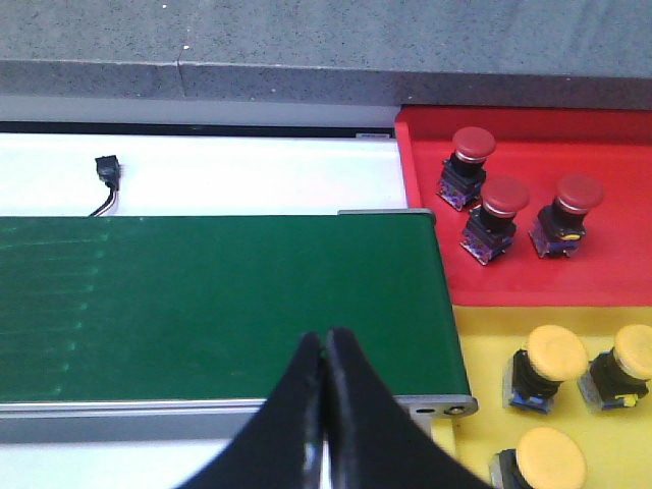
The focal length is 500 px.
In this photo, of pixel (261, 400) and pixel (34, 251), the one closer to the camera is pixel (261, 400).
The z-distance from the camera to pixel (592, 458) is 35.1 centimeters.
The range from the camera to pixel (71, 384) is 30.9 centimeters.
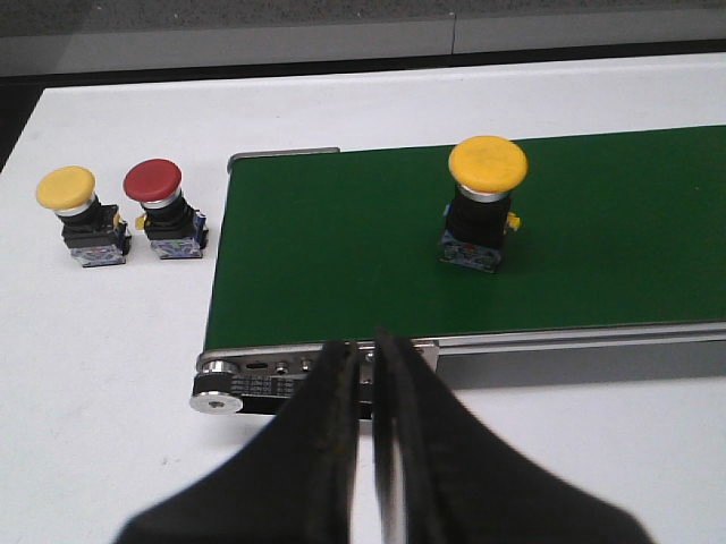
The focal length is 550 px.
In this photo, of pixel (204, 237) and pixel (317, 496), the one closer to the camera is pixel (317, 496).
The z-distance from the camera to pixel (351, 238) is 34.8 centimeters.
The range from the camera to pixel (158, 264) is 42.9 centimeters.
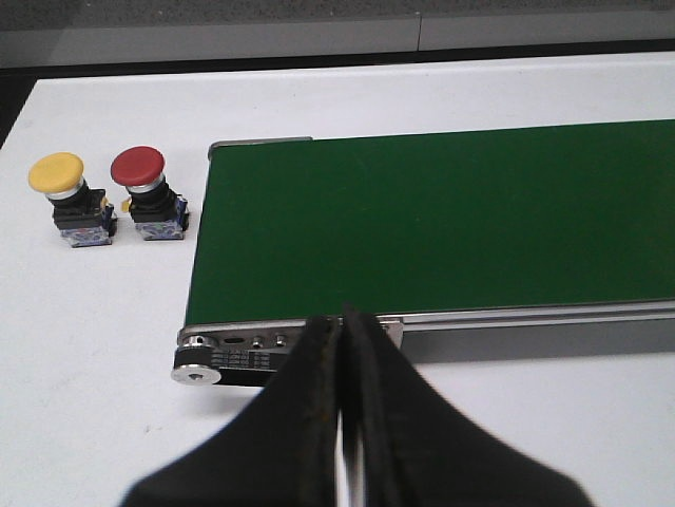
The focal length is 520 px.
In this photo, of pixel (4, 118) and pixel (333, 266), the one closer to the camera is pixel (333, 266).
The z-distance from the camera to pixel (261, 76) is 55.9 centimeters.
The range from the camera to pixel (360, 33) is 54.2 centimeters.
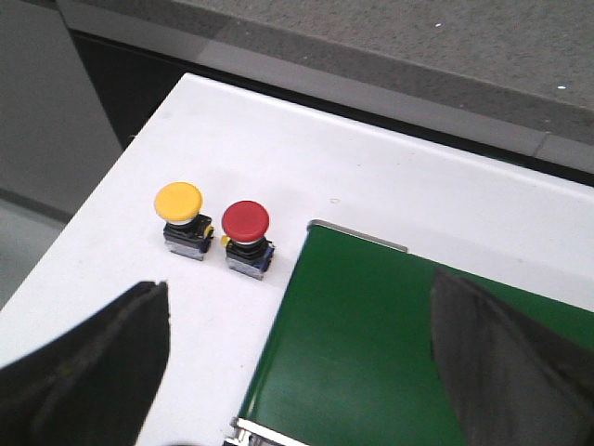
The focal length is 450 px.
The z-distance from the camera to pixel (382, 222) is 44.9 centimeters.
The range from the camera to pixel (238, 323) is 39.0 centimeters.
